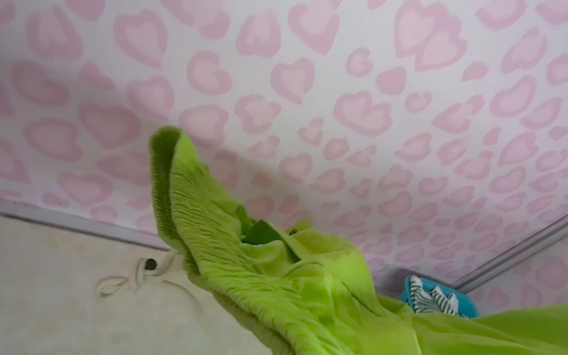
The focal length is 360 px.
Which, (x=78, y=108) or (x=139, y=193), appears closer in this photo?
(x=78, y=108)

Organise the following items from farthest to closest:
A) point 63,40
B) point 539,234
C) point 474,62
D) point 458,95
1. point 539,234
2. point 458,95
3. point 474,62
4. point 63,40

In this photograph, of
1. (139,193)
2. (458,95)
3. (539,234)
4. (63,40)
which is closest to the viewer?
(63,40)

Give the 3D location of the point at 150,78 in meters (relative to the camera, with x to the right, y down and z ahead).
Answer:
(-0.163, -0.113, 0.473)

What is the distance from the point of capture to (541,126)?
1.842ft

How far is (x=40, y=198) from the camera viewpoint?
589mm

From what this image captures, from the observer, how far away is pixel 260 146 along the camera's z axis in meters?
0.559

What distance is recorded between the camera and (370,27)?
0.432 m

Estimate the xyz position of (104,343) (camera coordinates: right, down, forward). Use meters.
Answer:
(-0.244, 0.215, 0.519)

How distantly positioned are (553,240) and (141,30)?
0.891m

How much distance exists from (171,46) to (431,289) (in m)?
0.721

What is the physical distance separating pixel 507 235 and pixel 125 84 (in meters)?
0.810

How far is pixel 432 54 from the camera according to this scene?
0.461 meters

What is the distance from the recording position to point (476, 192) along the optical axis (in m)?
0.671

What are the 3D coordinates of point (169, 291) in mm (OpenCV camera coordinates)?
(-184, 176, 612)

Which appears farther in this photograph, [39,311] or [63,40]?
[39,311]

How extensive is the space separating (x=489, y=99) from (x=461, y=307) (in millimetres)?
535

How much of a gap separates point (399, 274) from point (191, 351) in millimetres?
519

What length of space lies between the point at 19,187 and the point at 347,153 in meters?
0.488

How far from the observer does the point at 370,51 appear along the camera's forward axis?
17.84 inches

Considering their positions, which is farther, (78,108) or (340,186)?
(340,186)

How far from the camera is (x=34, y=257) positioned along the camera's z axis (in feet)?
1.777

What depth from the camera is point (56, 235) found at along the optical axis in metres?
0.572
